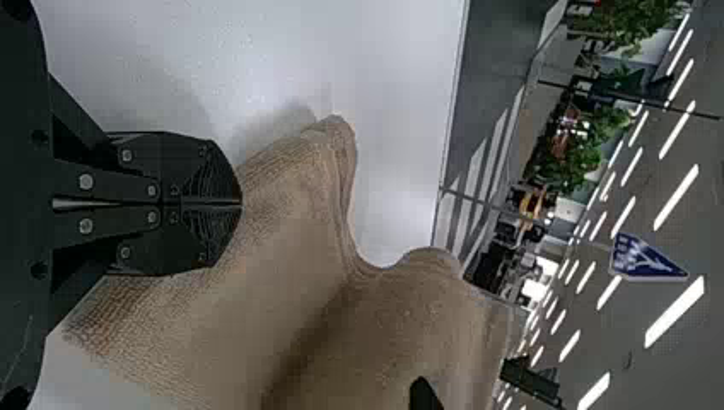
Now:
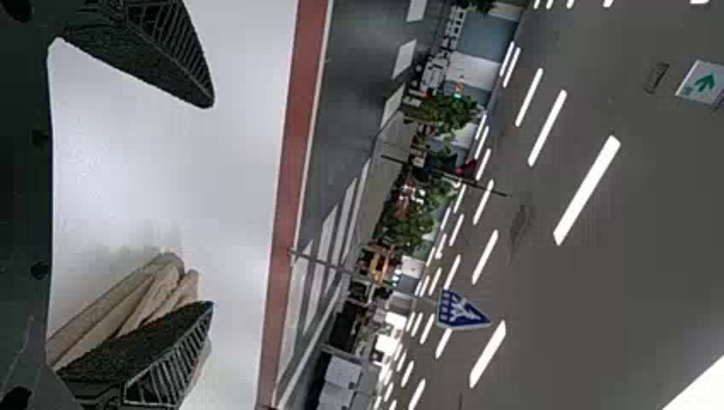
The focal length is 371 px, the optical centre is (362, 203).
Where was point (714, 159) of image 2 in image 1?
out of view
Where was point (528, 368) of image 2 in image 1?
out of view
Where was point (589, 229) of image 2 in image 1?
out of view
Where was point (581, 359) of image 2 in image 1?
out of view
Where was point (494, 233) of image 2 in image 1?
[692, 169]
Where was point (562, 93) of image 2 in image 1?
out of view
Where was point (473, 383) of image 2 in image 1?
[649, 343]
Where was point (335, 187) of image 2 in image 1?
[484, 118]
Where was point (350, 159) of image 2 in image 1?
[502, 86]
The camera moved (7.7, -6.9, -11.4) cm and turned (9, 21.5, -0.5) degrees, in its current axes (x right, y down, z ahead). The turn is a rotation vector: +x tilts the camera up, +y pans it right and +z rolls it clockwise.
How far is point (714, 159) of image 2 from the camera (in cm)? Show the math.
Match in image 1: out of view, so can't triangulate
Depth by eye ≈ 228.2 cm
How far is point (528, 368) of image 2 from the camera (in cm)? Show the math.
Match in image 1: out of view, so can't triangulate
Depth by eye ≈ 392.7 cm
